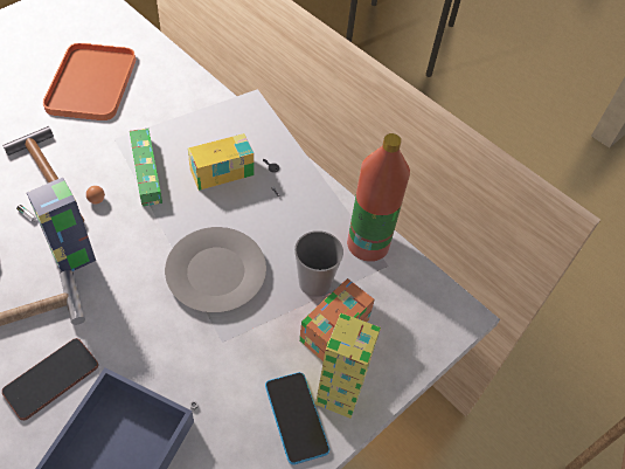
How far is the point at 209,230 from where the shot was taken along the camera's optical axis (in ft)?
4.602

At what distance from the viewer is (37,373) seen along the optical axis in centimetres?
120.4

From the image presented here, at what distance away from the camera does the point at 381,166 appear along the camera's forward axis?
1.201 metres

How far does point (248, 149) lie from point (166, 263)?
0.308 metres

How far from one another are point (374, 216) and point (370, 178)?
9.5 cm

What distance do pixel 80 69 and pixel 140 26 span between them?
0.222m

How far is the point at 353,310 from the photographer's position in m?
1.245

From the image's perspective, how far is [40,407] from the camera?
1.169 metres

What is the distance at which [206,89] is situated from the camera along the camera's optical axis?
166.8 cm

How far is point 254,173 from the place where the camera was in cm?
151.1

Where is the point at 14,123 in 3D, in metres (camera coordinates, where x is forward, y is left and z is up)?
(1.561, 0.698, 0.260)

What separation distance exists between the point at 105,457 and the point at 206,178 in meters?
0.604

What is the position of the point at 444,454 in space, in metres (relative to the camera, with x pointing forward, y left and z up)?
(2.064, -0.388, -0.648)

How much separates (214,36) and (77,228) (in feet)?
3.219

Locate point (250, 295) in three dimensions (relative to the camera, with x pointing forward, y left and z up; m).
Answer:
(1.321, 0.120, -0.117)

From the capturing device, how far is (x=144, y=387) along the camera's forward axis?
1.160 meters

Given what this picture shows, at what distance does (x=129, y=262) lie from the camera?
136.2 centimetres
